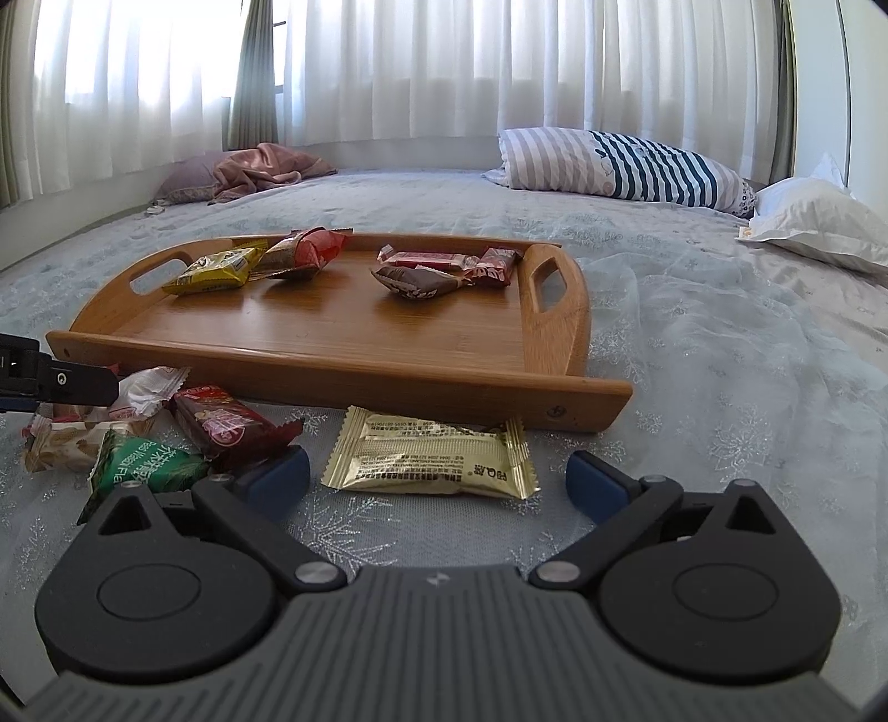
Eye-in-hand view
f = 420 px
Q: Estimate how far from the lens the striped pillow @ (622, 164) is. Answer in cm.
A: 107.7 cm or so.
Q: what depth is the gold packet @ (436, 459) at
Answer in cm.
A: It's roughly 14.2 cm from the lens.
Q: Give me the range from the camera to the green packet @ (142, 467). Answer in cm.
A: 10.6 cm.
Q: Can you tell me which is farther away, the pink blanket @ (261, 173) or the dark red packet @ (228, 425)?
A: That's the pink blanket.
